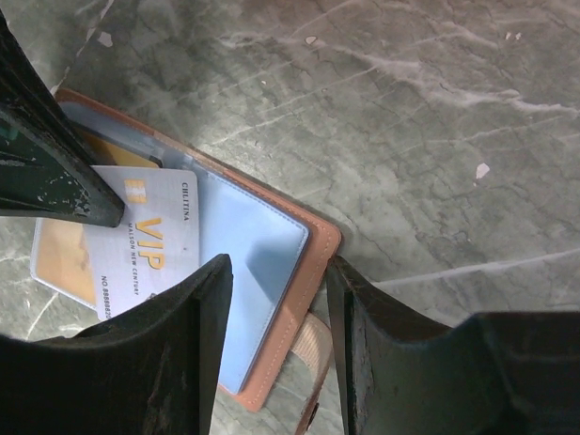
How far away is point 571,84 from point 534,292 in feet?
0.225

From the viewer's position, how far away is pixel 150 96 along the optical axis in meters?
0.173

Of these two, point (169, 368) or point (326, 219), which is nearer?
point (169, 368)

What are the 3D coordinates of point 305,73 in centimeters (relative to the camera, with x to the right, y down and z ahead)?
(0.6, -5.6, 14.3)

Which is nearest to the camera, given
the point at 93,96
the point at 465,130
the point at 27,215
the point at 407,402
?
the point at 407,402

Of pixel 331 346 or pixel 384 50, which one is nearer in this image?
pixel 384 50

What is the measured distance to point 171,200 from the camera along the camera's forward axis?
162 millimetres

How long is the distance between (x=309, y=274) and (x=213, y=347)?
50 millimetres

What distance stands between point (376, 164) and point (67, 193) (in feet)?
0.405

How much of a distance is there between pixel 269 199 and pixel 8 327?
0.742ft

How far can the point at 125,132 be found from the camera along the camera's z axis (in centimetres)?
18.3

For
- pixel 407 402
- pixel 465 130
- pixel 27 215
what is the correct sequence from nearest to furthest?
pixel 407 402 → pixel 465 130 → pixel 27 215

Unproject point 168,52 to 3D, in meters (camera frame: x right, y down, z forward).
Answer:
(-0.055, -0.074, 0.166)

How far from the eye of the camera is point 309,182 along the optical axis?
151mm

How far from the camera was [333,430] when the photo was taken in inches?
6.60

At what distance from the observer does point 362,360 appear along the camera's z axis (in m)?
0.082

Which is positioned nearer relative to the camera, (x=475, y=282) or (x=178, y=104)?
(x=475, y=282)

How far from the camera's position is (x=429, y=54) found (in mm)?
126

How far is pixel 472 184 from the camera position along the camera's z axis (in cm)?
12.8

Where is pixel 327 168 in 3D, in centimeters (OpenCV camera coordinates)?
(1.5, -1.9, 14.7)

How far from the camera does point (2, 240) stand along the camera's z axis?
0.239 meters

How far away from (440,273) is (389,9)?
0.317ft
